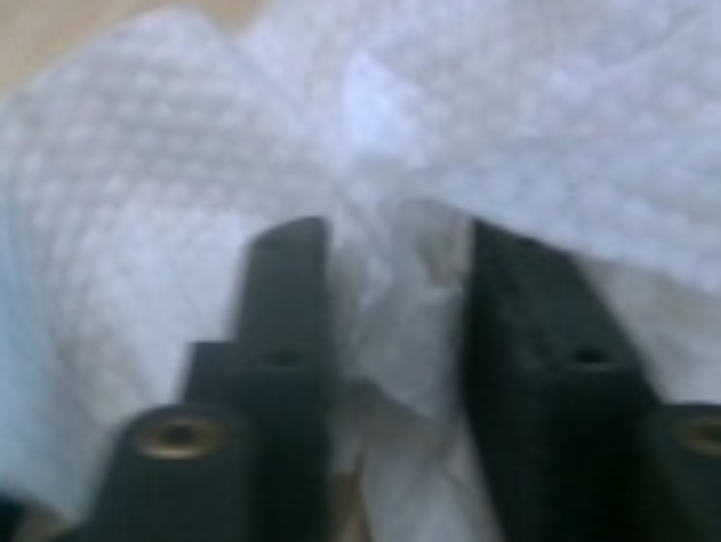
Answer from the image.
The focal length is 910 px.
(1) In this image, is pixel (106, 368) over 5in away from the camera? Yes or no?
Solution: No
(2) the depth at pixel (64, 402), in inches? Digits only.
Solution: 3.5
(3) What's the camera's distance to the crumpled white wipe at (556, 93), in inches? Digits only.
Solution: 3.9
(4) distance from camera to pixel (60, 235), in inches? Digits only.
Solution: 3.7
